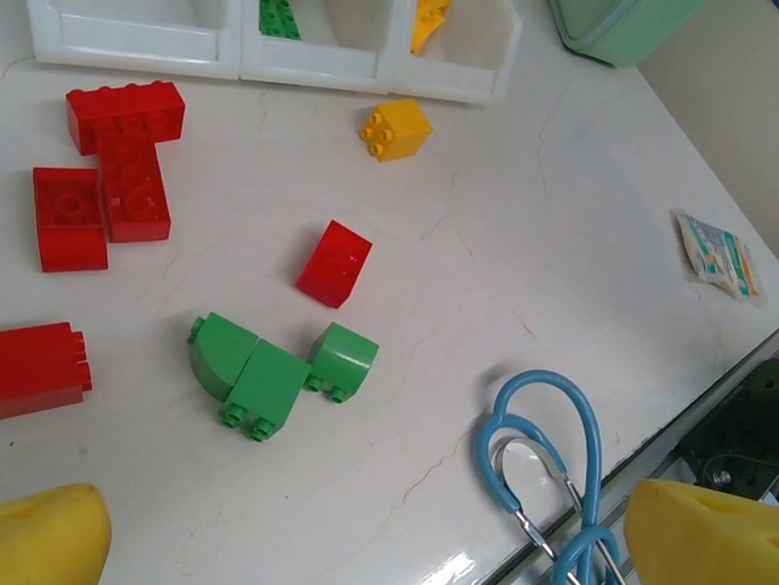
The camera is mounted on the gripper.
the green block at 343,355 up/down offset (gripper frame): down: 7.6cm
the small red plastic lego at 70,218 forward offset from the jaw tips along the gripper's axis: 19.6cm
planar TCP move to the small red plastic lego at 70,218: left: 15.4cm, then up: 0.1cm
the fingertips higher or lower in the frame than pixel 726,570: higher
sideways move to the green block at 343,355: left: 1.0cm
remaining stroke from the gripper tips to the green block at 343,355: 18.6cm
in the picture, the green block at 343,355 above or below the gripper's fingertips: above
